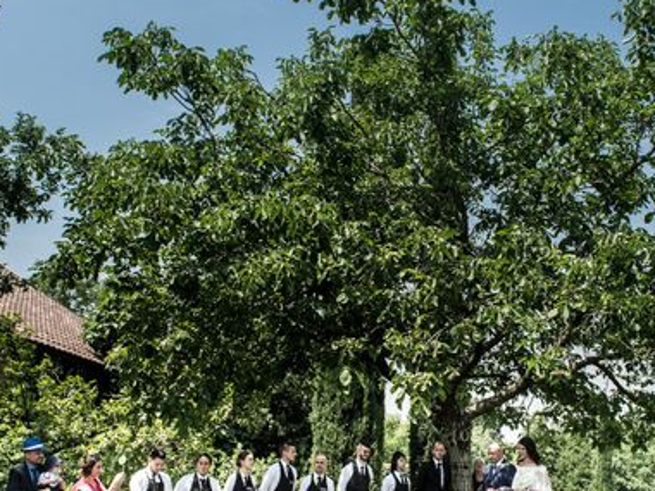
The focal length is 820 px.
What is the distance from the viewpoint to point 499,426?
1701 cm

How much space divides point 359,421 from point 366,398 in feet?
2.17

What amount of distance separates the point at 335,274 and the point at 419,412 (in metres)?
2.29

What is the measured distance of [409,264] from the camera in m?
11.3

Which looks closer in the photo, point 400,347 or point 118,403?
point 400,347

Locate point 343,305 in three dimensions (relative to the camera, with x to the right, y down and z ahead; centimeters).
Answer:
(24, 86, 1176)

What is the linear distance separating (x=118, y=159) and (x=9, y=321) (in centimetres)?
1004

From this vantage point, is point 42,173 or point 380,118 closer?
point 380,118

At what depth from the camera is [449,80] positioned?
12630 mm

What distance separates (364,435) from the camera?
19.4 metres

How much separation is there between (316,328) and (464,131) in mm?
3968

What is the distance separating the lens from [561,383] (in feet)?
37.9

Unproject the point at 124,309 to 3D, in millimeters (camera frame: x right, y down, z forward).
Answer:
(-2839, 902, 11927)

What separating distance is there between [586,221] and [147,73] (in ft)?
22.5

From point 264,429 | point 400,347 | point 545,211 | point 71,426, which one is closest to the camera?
point 400,347

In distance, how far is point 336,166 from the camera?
11902 mm

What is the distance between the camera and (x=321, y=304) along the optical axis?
11.3 meters

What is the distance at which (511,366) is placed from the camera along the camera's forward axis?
14.2 meters

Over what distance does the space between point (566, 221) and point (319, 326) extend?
156 inches

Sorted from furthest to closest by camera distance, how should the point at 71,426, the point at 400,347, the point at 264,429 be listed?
the point at 264,429 > the point at 71,426 > the point at 400,347

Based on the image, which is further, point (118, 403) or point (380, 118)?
point (118, 403)

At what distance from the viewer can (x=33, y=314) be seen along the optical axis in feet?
102

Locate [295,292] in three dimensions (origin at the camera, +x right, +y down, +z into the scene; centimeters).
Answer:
(-43, 64, 1144)
